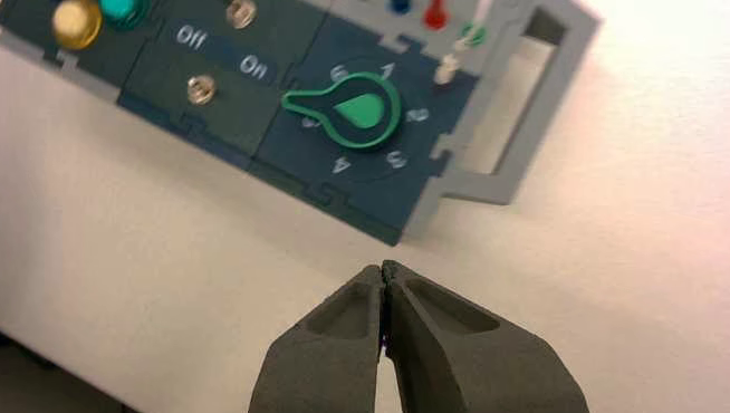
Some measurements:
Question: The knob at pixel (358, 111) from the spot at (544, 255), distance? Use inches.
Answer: 7.3 in

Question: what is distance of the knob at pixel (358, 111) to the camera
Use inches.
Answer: 10.2 in

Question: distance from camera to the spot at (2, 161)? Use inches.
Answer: 15.8 in

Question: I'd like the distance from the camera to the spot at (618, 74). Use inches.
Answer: 13.7 in

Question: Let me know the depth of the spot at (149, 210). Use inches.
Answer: 15.1 in

